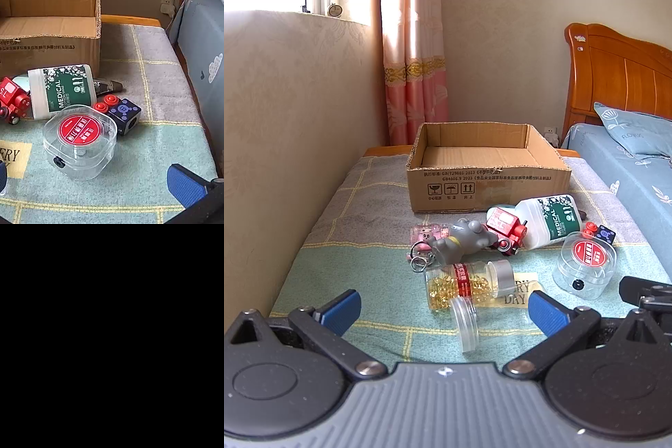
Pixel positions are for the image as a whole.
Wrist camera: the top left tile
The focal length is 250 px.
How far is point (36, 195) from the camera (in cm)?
25.3
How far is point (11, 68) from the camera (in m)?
0.378
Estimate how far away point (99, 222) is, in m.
0.231
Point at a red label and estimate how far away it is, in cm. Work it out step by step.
Position in the image: (80, 141)
Edges: (58, 129), (104, 129)
Size in the image = 104 - 58 = 46 px
Actual size: about 5.0 cm
Distance = focal length * actual size / size in the image = 250 * 5.0 / 46 = 27.2 cm
